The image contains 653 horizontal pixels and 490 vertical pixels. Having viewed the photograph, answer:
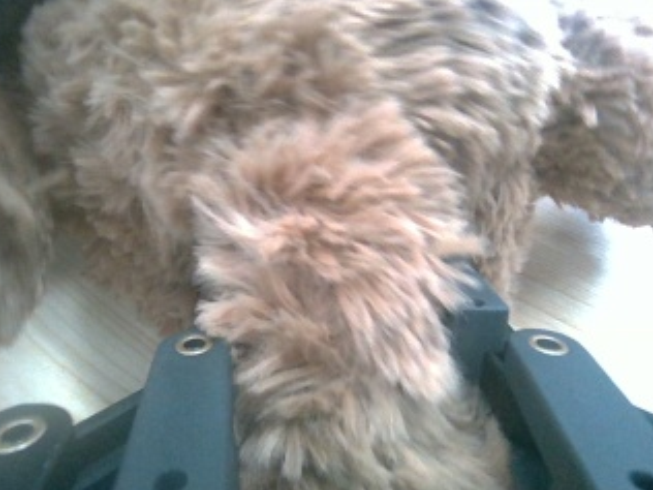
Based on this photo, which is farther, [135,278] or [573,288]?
[573,288]

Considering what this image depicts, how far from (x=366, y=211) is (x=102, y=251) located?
0.07 meters

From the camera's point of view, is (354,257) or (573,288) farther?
(573,288)

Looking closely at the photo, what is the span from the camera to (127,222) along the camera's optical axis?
10.3cm

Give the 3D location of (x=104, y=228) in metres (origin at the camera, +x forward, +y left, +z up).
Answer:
(0.108, 0.055, 0.004)

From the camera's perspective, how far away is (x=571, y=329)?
14.9 centimetres

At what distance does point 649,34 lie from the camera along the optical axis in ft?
0.33

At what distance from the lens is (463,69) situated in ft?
0.29

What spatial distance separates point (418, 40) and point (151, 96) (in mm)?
54

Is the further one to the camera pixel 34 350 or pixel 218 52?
pixel 34 350

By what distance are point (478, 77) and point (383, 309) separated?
50mm

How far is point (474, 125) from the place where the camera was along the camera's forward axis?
88 mm

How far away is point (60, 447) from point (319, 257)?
0.05 metres

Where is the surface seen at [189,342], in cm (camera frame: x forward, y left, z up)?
(7.5, 2.4, -1.7)

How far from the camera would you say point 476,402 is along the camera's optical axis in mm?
79

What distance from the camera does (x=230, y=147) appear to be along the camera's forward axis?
85mm

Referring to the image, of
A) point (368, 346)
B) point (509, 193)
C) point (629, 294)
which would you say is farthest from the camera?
point (629, 294)

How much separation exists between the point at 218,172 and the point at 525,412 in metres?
0.07

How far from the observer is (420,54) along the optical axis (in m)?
0.09

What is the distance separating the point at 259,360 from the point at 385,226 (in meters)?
0.03

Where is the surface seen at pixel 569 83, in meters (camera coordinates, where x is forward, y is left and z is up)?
(0.105, -0.055, 0.037)

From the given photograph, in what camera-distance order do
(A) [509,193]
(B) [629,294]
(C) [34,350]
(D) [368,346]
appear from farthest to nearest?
1. (B) [629,294]
2. (C) [34,350]
3. (A) [509,193]
4. (D) [368,346]

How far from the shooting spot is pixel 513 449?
0.07m
